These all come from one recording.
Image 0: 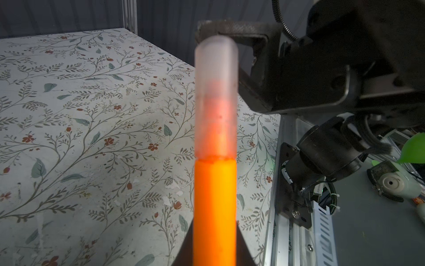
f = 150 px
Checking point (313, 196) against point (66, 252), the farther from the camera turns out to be point (313, 196).
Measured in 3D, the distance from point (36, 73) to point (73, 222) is 332 millimeters.
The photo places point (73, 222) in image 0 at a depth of 186 millimeters.
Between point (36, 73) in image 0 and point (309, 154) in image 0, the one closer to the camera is point (309, 154) in image 0.
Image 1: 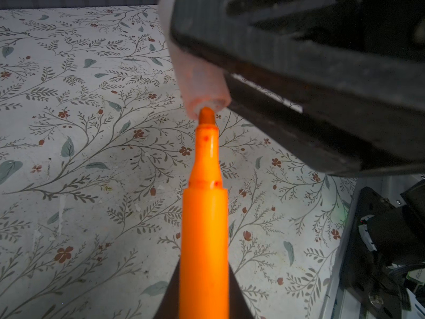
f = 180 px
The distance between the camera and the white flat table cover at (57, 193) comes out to 189 millimeters.
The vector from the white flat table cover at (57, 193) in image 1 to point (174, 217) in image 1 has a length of 133 millimeters.
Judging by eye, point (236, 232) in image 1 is 230 millimeters from the camera.
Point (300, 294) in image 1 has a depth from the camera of 214 millimeters.
